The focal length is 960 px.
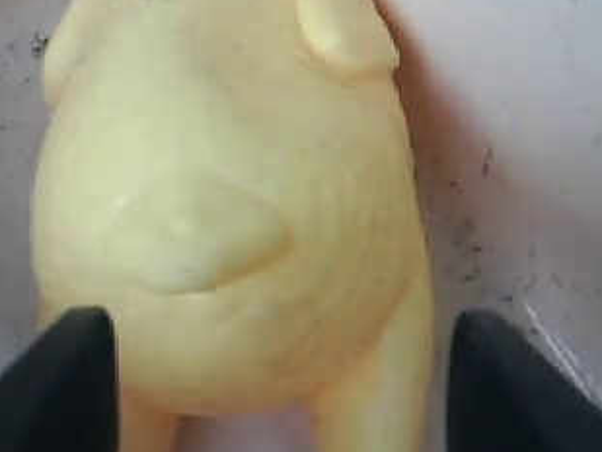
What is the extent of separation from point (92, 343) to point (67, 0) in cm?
17.2

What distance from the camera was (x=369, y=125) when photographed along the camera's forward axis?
0.189 metres

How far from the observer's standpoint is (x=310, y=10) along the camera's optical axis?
19.8 cm

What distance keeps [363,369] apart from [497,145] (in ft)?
0.206

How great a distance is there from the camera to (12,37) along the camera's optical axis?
0.844ft

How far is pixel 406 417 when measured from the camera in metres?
0.189

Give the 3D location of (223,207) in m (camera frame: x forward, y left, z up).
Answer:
(0.159, 0.013, 0.003)

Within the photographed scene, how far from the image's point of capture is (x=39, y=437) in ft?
0.291

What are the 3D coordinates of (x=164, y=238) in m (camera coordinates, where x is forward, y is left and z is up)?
(0.157, 0.022, -0.002)

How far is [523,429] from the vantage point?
0.093 m

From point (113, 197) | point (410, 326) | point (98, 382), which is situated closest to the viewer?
point (98, 382)

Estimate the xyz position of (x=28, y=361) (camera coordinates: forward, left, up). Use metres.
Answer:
(0.101, 0.028, -0.014)

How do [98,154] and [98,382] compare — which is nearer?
[98,382]

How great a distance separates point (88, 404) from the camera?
0.105 m

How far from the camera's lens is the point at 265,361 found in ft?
0.527

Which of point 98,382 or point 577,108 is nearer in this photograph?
point 98,382

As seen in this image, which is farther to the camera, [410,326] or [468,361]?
[410,326]

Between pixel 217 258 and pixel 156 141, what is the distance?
0.087 feet

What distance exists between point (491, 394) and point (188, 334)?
0.066 metres

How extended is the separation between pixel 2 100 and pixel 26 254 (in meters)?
0.045

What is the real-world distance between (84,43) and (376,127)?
6.4cm

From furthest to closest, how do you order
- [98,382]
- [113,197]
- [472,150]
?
1. [472,150]
2. [113,197]
3. [98,382]

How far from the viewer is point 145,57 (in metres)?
0.178
